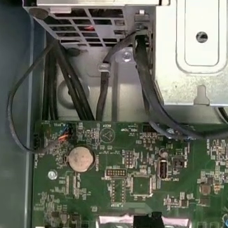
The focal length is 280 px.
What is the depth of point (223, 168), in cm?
22.2
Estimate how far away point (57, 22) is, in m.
0.18
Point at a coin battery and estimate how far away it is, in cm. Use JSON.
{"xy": [80, 159], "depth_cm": 21.9}
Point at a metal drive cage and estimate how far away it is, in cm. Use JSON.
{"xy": [200, 31], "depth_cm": 14.5}
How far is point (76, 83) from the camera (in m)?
0.24
